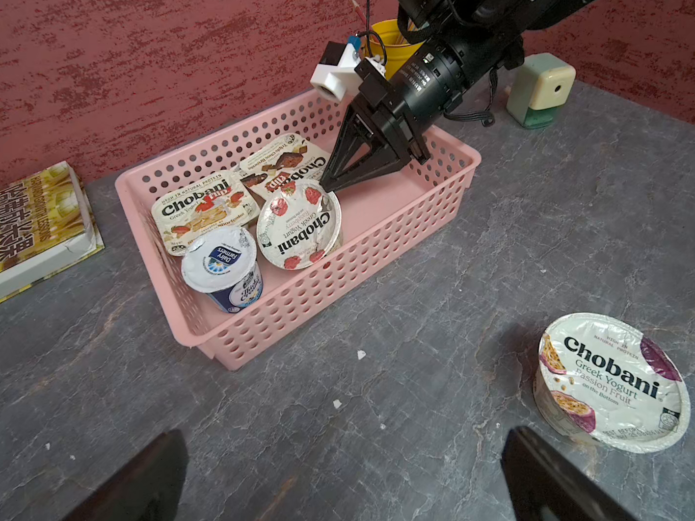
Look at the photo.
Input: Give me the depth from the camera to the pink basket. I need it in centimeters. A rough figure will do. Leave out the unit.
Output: 32
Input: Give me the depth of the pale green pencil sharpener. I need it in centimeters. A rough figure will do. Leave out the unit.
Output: 47
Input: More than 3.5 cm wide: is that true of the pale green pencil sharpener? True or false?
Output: True.
